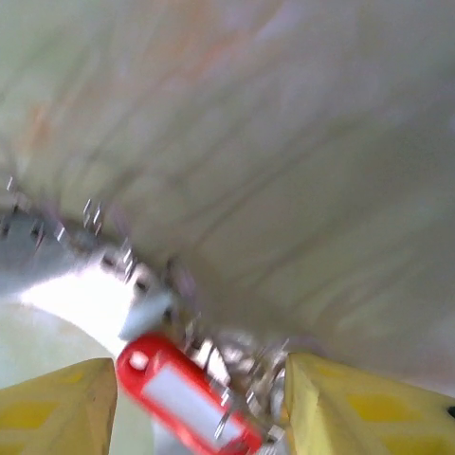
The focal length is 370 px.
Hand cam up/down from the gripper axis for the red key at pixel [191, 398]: down
